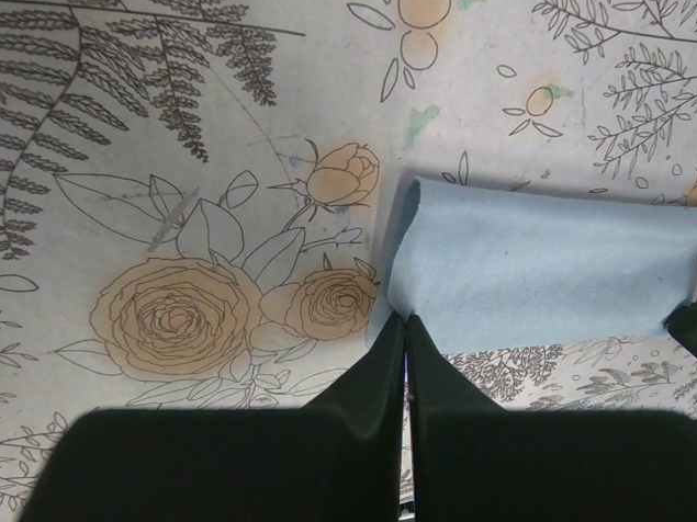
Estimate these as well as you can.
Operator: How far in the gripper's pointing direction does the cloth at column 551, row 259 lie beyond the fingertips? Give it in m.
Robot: 0.021 meters
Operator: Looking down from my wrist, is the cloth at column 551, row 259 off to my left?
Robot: No
